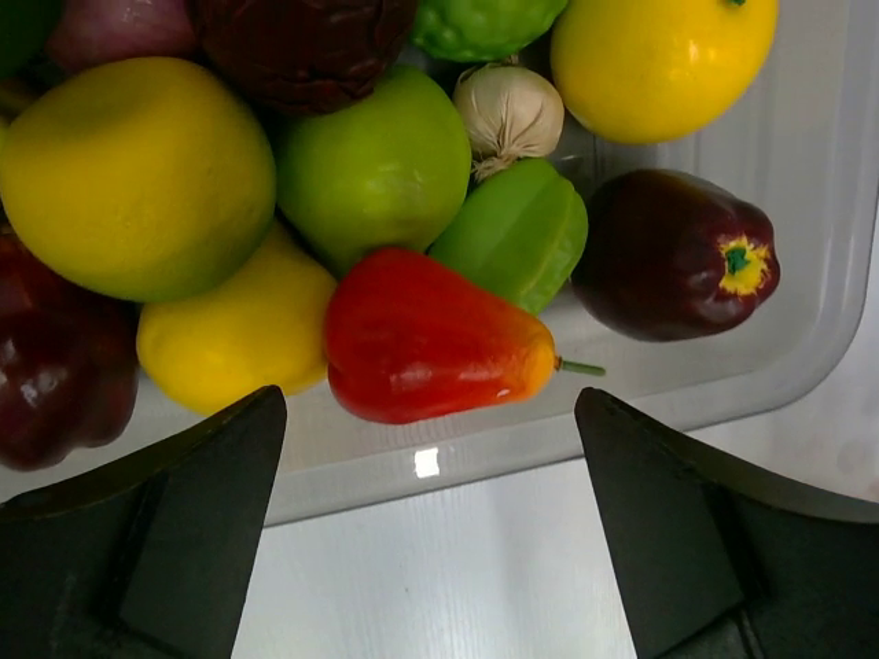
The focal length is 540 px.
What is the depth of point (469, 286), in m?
0.18
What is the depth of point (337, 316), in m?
0.17
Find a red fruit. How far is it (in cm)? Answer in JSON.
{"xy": [433, 337], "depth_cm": 17.0}
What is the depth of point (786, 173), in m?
0.22
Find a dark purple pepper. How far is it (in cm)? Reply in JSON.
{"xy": [672, 256], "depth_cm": 19.9}
